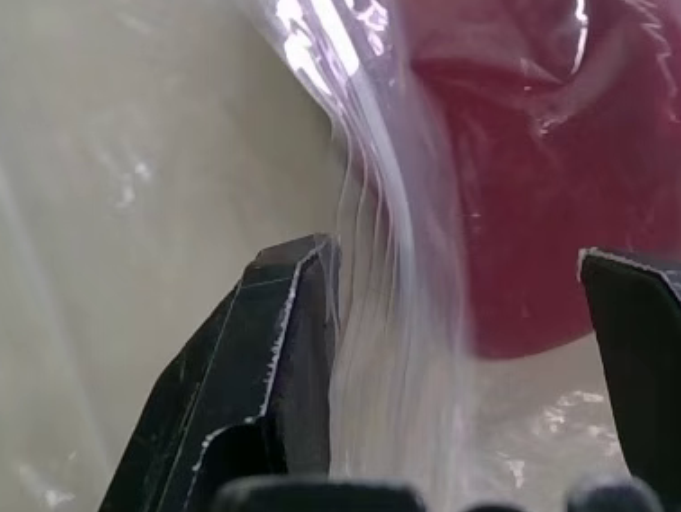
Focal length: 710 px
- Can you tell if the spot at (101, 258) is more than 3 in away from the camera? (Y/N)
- Y
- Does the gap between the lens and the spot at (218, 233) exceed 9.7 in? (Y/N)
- N
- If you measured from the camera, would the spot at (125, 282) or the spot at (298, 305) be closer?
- the spot at (298, 305)
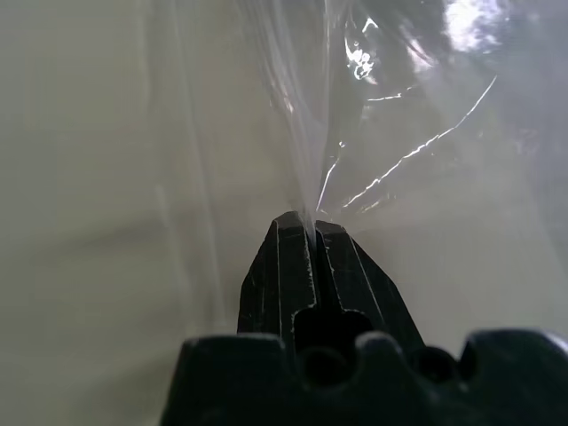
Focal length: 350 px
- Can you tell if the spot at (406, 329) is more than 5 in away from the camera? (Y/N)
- N
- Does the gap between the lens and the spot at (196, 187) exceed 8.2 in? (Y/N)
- N
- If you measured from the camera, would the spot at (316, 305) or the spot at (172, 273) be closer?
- the spot at (316, 305)
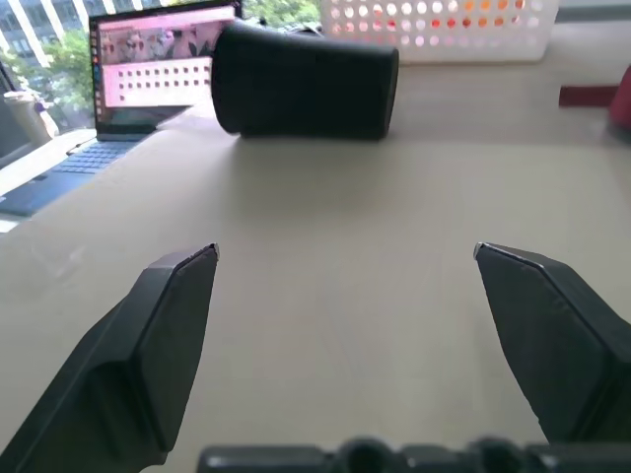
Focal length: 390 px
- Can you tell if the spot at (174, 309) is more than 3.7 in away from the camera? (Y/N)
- N
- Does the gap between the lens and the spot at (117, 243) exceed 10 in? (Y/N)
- N
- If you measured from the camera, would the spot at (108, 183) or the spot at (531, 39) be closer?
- the spot at (108, 183)
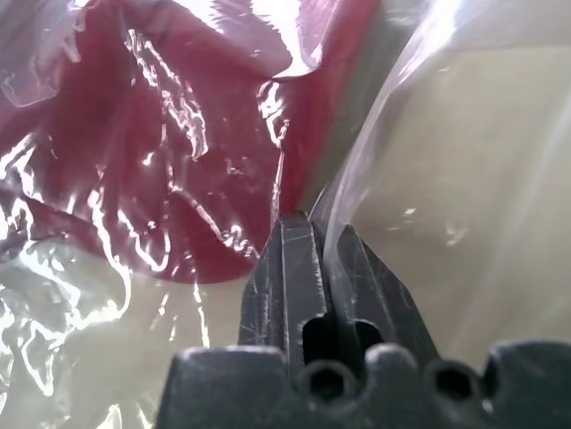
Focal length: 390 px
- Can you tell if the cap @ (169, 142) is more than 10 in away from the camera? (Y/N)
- N
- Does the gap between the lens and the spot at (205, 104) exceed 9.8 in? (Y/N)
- N
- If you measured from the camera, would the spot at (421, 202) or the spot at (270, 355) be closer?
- the spot at (270, 355)
